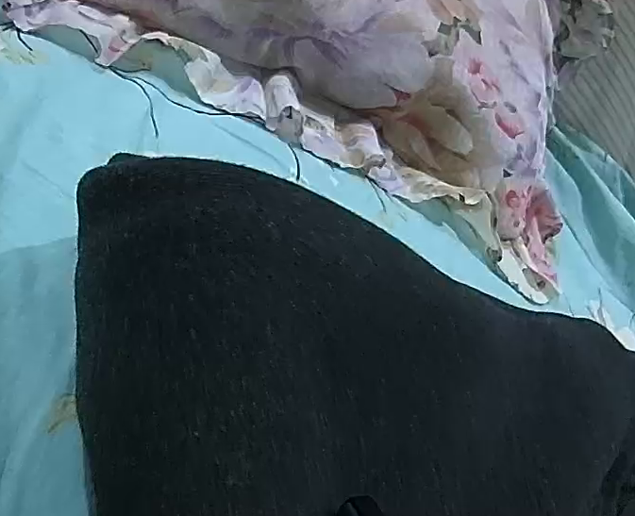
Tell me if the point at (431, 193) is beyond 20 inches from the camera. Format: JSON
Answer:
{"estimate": false}
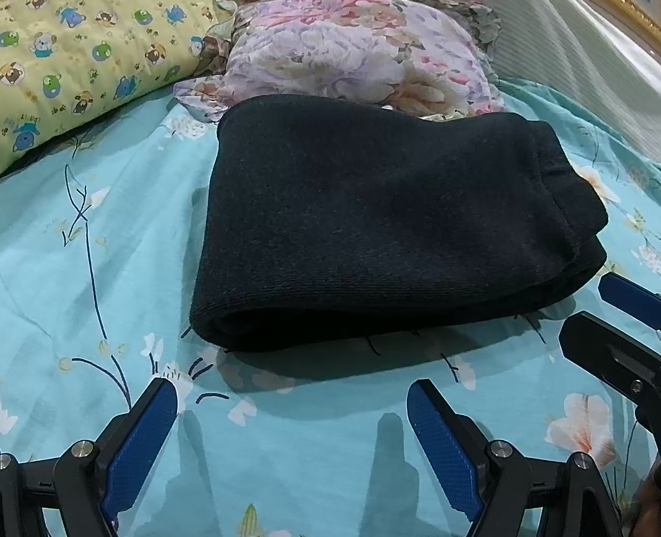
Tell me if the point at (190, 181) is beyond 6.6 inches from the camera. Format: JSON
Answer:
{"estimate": true}
